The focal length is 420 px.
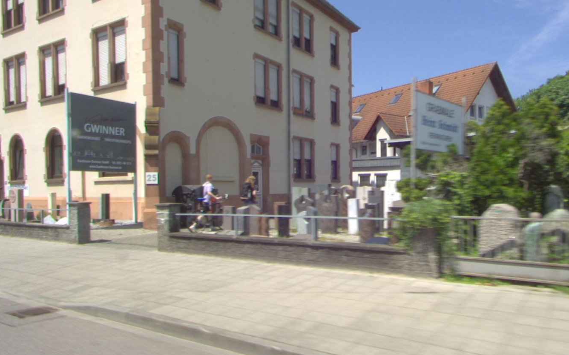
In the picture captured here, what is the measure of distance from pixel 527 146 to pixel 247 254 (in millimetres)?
5885

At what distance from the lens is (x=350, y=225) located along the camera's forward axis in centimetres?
1075

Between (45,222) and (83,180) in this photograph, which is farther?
(83,180)

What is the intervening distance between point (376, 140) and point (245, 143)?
73.4ft

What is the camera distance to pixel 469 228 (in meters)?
6.73

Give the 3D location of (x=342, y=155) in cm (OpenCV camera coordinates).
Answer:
(363, -130, 2579)

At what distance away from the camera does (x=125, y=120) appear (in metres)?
14.4

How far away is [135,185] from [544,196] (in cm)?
1254

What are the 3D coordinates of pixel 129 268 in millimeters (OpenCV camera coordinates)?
(-2822, 1616, 8011)

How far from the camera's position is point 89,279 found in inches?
290

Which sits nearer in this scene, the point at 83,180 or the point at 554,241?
the point at 554,241

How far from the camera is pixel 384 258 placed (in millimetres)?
6377

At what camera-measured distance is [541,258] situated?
5.20 m

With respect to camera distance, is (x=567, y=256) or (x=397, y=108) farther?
(x=397, y=108)

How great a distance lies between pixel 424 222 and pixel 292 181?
15.7 m

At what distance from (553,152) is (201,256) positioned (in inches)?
291

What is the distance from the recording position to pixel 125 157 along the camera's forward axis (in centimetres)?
1435

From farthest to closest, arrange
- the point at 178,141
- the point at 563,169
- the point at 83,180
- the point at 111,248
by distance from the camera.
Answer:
the point at 83,180
the point at 178,141
the point at 111,248
the point at 563,169

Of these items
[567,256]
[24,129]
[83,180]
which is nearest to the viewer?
[567,256]

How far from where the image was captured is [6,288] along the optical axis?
7.22 metres

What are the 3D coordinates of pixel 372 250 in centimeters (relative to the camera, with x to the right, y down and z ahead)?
(140, 112, 652)

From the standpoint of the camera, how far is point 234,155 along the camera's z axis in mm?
18361

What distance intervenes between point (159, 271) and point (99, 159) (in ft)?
24.0
